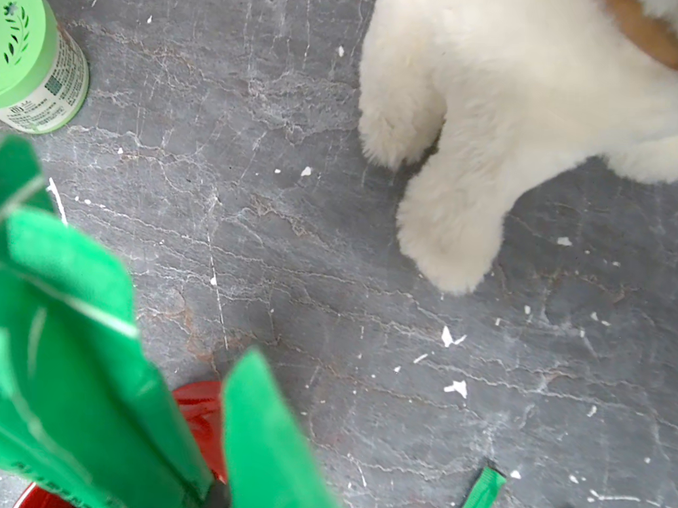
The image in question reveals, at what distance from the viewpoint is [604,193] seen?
260 mm

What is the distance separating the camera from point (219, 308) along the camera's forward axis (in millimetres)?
236

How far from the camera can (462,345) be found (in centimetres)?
24.6

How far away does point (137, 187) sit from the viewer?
9.40 inches

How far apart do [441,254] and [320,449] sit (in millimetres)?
112

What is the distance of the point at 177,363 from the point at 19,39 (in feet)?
0.581

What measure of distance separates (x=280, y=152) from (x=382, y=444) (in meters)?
0.156

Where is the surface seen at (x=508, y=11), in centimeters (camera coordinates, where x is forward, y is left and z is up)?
(15.8, -5.3, 7.4)

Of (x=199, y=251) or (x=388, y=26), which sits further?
(x=199, y=251)

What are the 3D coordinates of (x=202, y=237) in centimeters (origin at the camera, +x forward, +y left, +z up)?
(23.9, 7.8, 0.8)

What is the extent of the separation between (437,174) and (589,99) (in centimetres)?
6.4

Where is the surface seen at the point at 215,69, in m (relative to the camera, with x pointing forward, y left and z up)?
(0.250, 0.074, 0.102)

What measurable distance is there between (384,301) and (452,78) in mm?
108

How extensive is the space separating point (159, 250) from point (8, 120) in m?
0.109

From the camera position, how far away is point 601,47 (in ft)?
0.481

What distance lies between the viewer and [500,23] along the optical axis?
6.33 inches

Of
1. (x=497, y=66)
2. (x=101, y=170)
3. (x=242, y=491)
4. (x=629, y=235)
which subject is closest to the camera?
(x=242, y=491)

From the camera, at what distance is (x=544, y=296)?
0.252 metres

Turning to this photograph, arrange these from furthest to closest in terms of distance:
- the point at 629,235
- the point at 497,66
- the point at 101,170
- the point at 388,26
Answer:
1. the point at 629,235
2. the point at 101,170
3. the point at 388,26
4. the point at 497,66

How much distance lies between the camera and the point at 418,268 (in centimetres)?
24.8

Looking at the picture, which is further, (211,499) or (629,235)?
(629,235)

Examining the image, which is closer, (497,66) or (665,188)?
(497,66)

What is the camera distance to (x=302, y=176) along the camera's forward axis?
0.247 metres
